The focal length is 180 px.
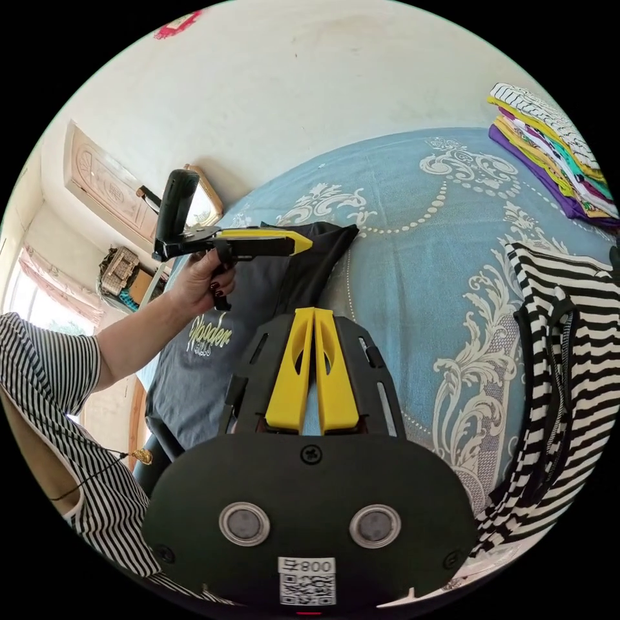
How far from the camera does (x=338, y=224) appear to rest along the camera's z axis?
0.330 meters

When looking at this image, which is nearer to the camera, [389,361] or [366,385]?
[366,385]

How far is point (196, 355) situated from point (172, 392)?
0.497 feet

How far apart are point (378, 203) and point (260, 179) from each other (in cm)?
73.4

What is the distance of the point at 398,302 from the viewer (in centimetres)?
20.6

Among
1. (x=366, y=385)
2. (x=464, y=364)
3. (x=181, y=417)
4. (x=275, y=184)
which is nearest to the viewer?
(x=366, y=385)

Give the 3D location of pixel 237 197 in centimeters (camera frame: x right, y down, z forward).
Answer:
(-41.4, -66.1, 83.5)

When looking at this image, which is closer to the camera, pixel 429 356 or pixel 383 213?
pixel 429 356

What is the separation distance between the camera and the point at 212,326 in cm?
39.9

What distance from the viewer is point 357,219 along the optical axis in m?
0.310

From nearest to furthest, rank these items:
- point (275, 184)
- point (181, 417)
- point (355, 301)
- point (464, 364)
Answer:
1. point (464, 364)
2. point (355, 301)
3. point (181, 417)
4. point (275, 184)

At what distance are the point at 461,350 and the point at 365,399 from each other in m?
0.156

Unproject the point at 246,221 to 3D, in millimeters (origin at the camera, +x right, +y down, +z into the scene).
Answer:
(-246, -360, 603)

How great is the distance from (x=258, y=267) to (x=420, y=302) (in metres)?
0.337

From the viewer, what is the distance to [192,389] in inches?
13.18

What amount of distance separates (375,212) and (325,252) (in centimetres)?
13.0

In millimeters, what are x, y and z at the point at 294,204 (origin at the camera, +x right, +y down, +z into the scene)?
(-50, -322, 462)

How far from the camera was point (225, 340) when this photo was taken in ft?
1.136

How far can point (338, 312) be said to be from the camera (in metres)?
0.243

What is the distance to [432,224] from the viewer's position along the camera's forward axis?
22.1cm

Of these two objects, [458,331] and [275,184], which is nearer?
[458,331]

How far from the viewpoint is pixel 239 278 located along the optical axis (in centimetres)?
42.1

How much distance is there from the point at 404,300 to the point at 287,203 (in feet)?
1.540
